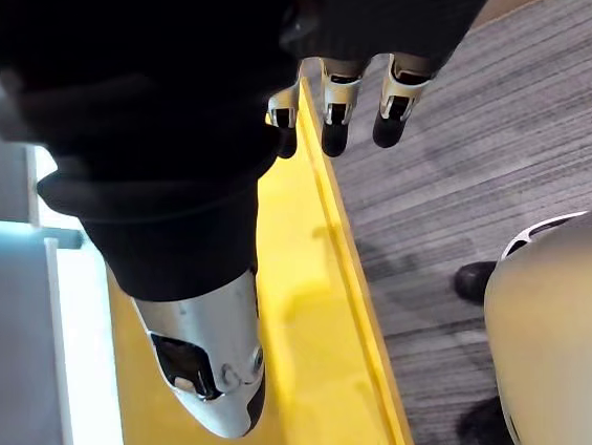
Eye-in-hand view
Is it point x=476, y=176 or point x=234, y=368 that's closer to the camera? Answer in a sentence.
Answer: In the depth comparison of point x=476, y=176 and point x=234, y=368, the closer one is point x=234, y=368.
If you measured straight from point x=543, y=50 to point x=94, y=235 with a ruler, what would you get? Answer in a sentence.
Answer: A straight line from point x=543, y=50 to point x=94, y=235 would be 75.4 cm long.
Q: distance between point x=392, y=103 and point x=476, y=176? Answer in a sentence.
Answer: Going straight from point x=392, y=103 to point x=476, y=176 covers 51.0 cm.
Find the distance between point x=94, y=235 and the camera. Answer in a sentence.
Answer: Point x=94, y=235 has a depth from the camera of 5.4 cm.
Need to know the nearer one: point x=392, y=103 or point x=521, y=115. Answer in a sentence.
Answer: In the depth comparison of point x=392, y=103 and point x=521, y=115, the closer one is point x=392, y=103.
